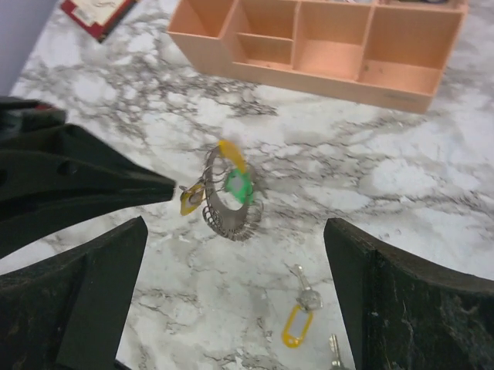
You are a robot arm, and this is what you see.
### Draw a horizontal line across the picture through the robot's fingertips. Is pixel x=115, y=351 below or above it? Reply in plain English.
In the picture, pixel x=115, y=351 is below the robot's fingertips.

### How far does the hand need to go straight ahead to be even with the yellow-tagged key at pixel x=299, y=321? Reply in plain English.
0.7 inches.

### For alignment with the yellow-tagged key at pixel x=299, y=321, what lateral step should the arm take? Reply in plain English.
It comes to 2.5 inches to the right.

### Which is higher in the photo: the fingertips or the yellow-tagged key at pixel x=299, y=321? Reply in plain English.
In the photo, the fingertips appear higher than the yellow-tagged key at pixel x=299, y=321.

